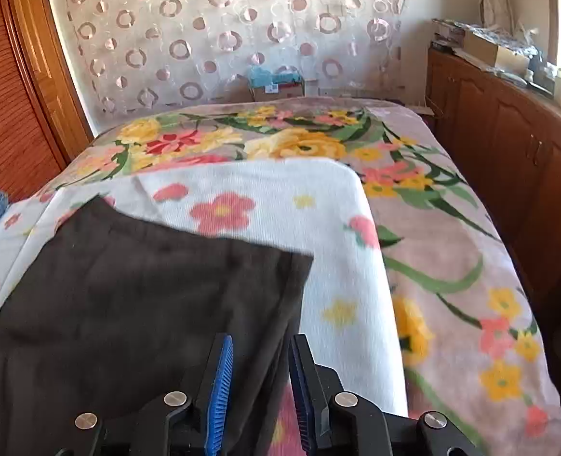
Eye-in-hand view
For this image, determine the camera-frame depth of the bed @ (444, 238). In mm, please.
around 551 mm
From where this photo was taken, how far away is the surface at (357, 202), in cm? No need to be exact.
around 24 cm
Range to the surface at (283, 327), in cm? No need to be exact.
around 16 cm
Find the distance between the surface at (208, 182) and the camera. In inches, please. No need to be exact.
around 11 in
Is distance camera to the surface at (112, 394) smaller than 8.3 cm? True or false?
false
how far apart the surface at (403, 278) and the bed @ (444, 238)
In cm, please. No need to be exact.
around 16 cm
